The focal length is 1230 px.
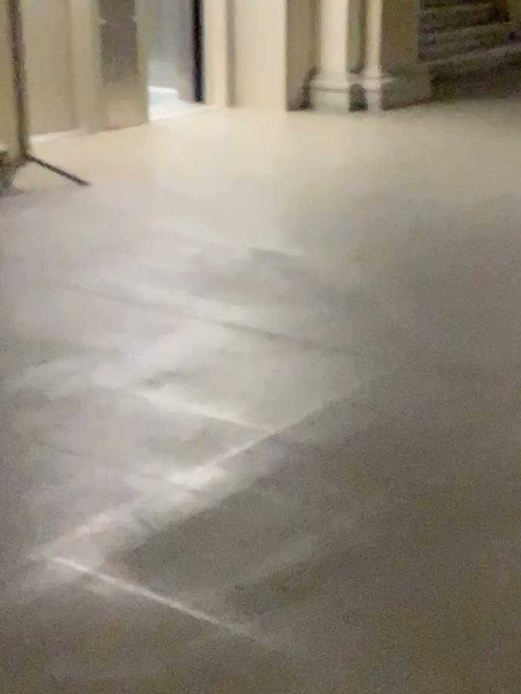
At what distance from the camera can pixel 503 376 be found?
3.51 meters

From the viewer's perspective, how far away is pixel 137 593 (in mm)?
2412

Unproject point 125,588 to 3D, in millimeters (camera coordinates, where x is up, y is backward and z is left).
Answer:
(-475, -2433, 266)

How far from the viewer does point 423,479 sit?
2884mm

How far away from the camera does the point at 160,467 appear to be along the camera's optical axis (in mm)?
2955

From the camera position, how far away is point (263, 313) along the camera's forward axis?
4082 millimetres

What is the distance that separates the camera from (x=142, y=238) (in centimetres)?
499

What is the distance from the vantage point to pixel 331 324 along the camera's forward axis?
3.96 m

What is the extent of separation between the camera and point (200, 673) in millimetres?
2152

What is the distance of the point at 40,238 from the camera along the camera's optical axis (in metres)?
5.02

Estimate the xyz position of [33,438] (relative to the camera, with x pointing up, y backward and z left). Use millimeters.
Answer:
(-231, -3109, 568)
